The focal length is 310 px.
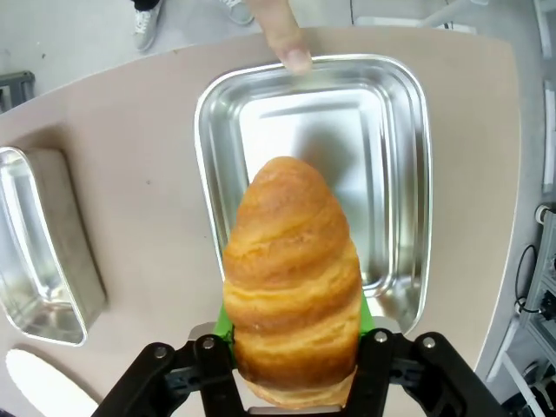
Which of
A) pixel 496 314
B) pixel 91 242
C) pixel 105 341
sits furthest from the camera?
pixel 496 314

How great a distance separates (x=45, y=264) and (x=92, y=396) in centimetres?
21.9

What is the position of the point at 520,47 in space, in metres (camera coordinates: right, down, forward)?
(0.962, -0.667, 0.840)

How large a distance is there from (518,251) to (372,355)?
4.831 ft

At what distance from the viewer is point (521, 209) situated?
41.52 inches

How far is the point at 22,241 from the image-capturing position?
258mm

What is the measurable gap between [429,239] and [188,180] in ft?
0.564

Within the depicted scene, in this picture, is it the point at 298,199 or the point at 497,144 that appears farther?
the point at 497,144

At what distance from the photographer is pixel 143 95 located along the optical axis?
208mm

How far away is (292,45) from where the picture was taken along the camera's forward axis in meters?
0.134

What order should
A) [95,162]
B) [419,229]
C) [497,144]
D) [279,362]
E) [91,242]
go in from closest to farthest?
[279,362], [419,229], [497,144], [95,162], [91,242]

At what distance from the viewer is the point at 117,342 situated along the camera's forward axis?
293mm

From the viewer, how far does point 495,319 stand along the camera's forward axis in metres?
1.248

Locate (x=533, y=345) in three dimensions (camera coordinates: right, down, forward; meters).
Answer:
(1.551, 0.791, 1.322)

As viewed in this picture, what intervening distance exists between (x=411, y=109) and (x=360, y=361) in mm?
136

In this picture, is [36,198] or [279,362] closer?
[279,362]

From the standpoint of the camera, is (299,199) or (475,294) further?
(475,294)

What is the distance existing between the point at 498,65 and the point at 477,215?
12.4cm

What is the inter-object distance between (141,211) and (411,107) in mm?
211

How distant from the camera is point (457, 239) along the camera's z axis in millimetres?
229

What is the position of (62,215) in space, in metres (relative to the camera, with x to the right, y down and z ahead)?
(-0.175, 0.001, 0.213)

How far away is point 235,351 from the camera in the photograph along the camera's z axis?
115 mm

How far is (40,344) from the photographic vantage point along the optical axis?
31.6 centimetres
